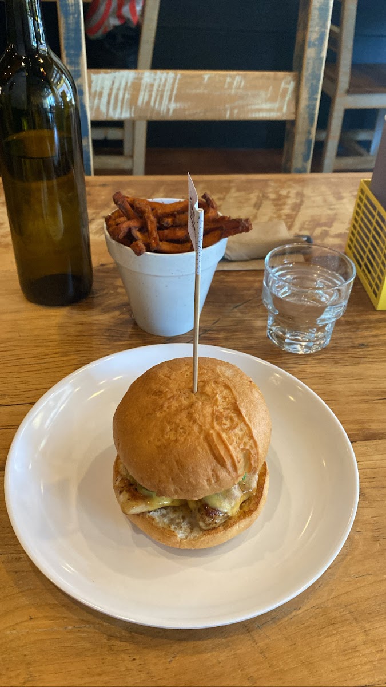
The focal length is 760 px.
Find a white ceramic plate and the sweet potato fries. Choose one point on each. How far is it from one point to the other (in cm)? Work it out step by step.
White ceramic plate: at (145, 566), depth ≈ 54.1 cm
Sweet potato fries: at (167, 224), depth ≈ 69.1 cm
Gap across the image ≈ 26.6 cm
Depth gap = 69.1 - 54.1 = 15.0 cm
Straight-line distance = √(gap across the image² + depth gap²) = √(26.6² + 15.0²) = 30.5 cm
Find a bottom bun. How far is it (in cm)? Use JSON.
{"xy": [187, 525], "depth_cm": 55.3}
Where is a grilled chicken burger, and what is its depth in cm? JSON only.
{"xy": [192, 453], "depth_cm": 53.6}
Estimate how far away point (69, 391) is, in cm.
65.9
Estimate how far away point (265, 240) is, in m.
0.851
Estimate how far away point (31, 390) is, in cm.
67.7
